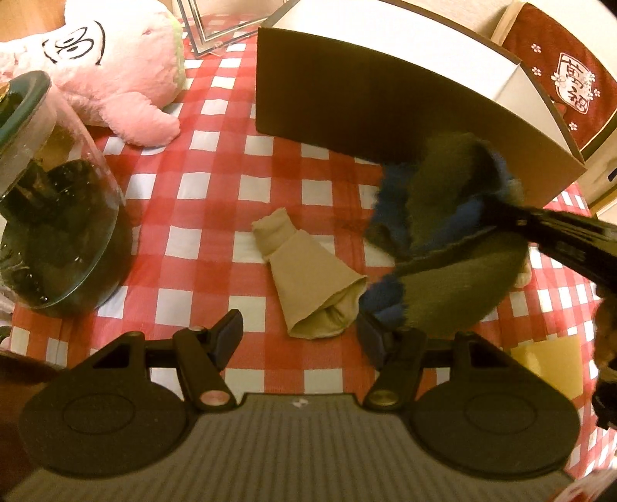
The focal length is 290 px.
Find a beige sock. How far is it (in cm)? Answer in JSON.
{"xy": [318, 290], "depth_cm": 19.9}
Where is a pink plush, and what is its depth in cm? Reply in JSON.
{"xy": [114, 60], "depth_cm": 16.5}
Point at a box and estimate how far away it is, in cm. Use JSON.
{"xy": [363, 79], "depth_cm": 19.6}
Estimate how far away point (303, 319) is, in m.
0.201
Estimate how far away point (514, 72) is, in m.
0.296
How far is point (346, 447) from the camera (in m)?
0.046
